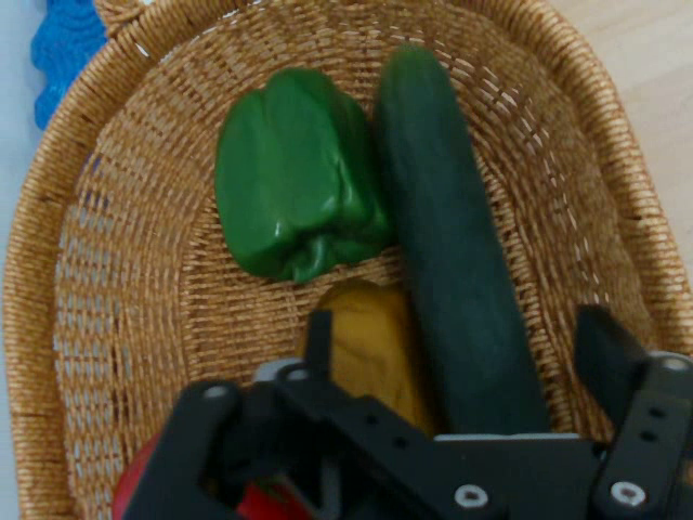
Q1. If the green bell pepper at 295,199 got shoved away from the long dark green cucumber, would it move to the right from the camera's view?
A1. no

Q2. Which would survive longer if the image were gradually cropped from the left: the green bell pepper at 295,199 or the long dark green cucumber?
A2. the long dark green cucumber

